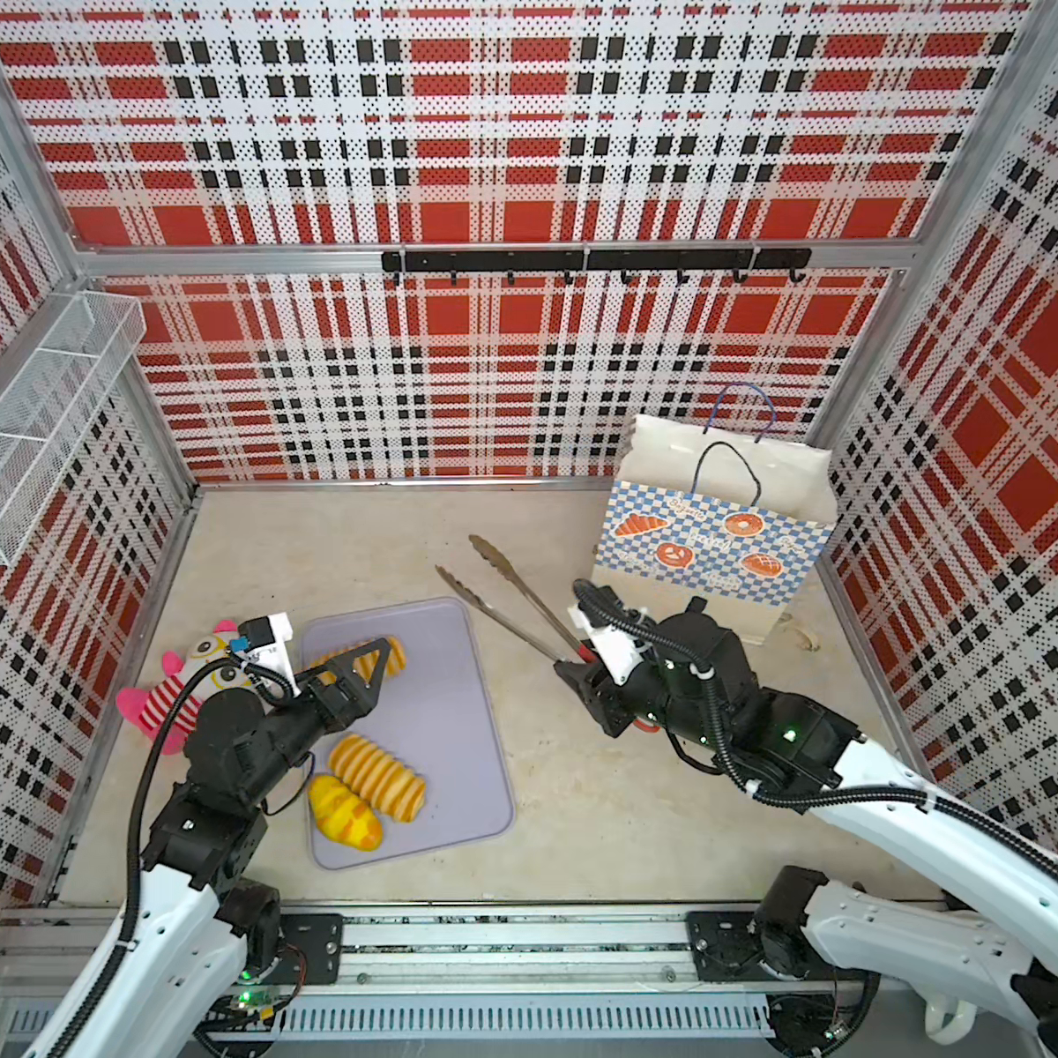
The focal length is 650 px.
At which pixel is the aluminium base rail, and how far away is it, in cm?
(416, 981), 73.9 cm
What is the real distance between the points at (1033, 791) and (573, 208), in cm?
92.1
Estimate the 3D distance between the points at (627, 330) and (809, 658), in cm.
58.5
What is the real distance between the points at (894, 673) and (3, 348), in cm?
133.2
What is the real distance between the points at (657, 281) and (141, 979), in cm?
101.6
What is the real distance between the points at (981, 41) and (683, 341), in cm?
46.1
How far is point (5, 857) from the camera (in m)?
0.783
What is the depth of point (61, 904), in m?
0.794
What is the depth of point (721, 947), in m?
0.742
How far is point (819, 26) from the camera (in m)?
0.724
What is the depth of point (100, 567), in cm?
100.2
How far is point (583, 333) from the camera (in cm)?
104.3
